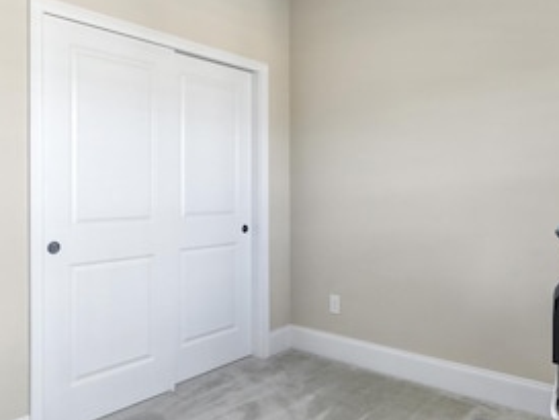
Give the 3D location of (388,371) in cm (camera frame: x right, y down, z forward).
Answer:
(74, 109, 326)

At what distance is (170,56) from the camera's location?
3.01 m

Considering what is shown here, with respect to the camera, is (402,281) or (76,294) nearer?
(76,294)

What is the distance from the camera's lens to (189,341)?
3237 millimetres

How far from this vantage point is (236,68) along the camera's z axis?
3.49 meters

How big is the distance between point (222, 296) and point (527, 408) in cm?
201

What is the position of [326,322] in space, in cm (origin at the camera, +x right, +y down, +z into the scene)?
(37, 84, 364)

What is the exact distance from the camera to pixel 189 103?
3.17 meters

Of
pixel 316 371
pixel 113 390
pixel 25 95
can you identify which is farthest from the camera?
pixel 316 371

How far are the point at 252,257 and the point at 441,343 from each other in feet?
4.77

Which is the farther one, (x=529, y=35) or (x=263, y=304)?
(x=263, y=304)

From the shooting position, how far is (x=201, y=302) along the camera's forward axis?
10.9 feet

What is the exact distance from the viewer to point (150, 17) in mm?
2858

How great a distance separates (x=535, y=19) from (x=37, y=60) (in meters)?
2.59

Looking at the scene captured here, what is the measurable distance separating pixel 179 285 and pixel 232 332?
631mm

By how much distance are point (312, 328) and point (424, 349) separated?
3.00ft

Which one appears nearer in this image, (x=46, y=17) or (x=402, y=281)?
(x=46, y=17)

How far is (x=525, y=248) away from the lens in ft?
8.77

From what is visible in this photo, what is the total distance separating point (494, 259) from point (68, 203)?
2.37 meters

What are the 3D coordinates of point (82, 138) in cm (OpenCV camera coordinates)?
(-101, -38, 261)

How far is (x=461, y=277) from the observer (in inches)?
115

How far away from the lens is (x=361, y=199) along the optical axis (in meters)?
3.41

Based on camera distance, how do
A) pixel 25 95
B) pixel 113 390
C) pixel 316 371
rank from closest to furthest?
pixel 25 95 < pixel 113 390 < pixel 316 371
